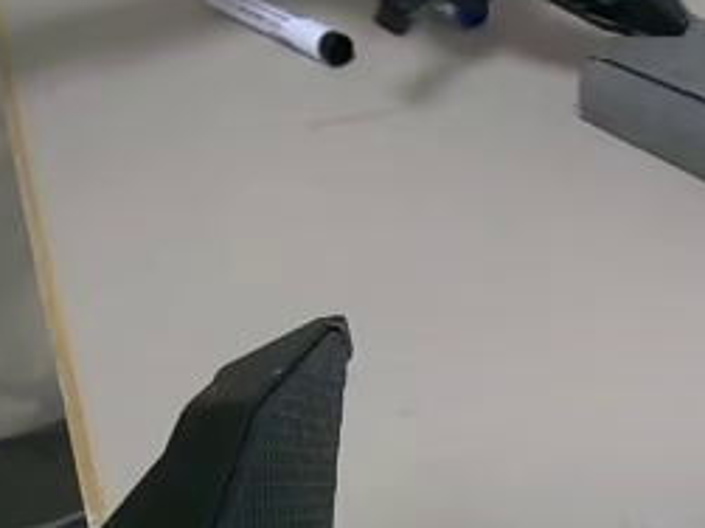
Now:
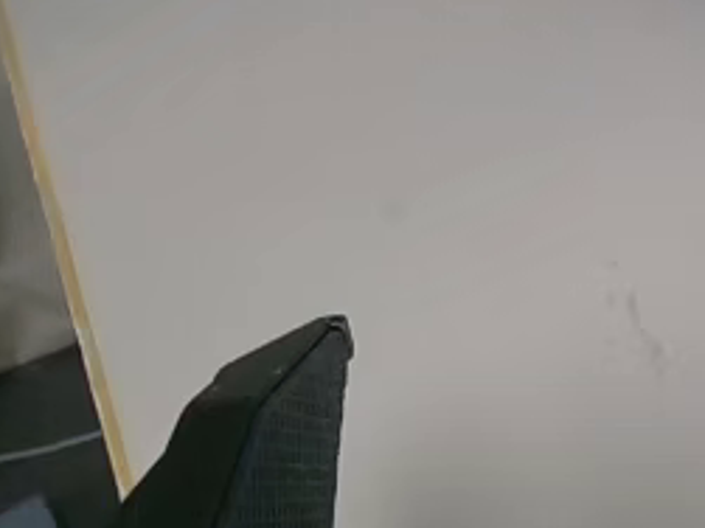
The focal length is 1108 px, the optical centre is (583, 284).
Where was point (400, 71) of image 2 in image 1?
[421, 259]
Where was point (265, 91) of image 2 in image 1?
[287, 268]
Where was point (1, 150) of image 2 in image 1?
out of view
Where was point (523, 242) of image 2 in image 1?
[540, 457]
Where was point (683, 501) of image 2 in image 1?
out of view
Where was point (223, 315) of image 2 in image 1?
hidden
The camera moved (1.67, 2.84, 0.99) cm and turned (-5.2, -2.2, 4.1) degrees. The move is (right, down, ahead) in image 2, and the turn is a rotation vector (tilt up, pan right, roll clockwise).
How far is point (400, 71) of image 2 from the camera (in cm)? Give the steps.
In image 1: (421, 259)
Lens distortion: small
With the camera's turn undone = (421, 259) rotated by (5.2, 2.2, -4.1) degrees = (458, 169)
Disparity in y = 169 - 71 = 98 px
Pixels from centre = 169 - 284 = -115 px
Depth = (focal length × move down - pixels from centre × move ahead) / disparity = (1108 × 2.84 - (-115) × 0.99) / 98 = (3146.72 - (-113.85)) / 98 = 3260.57 / 98 = 33.3 cm
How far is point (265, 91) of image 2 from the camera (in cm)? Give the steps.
In image 1: (287, 268)
Lens distortion: small
With the camera's turn undone = (287, 268) rotated by (5.2, 2.2, -4.1) degrees = (327, 187)
Disparity in y = 187 - 91 = 96 px
Pixels from centre = 187 - 284 = -97 px
Depth = (focal length × move down - pixels from centre × move ahead) / disparity = (1108 × 2.84 - (-97) × 0.99) / 96 = (3146.72 - (-96.03)) / 96 = 3242.75 / 96 = 33.8 cm
